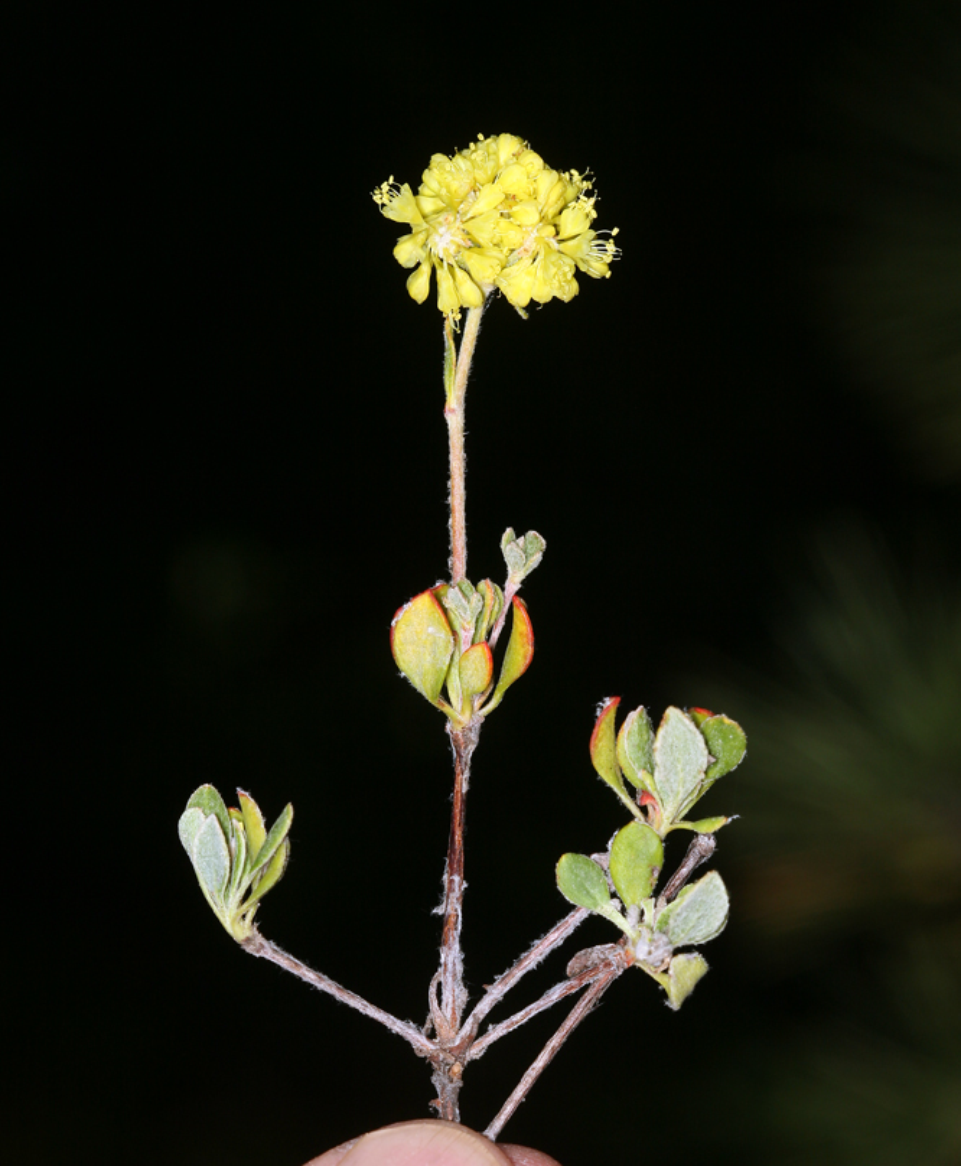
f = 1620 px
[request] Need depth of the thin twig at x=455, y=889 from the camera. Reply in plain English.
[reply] The image puts the thin twig at x=455, y=889 at a depth of 14cm.
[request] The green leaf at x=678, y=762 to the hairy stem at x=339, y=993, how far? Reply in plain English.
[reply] The distance of the green leaf at x=678, y=762 from the hairy stem at x=339, y=993 is about 4cm.
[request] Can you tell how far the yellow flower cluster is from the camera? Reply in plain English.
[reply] The distance from the camera to the yellow flower cluster is 15cm.
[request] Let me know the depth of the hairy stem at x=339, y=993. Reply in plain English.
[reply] The depth of the hairy stem at x=339, y=993 is 14cm.
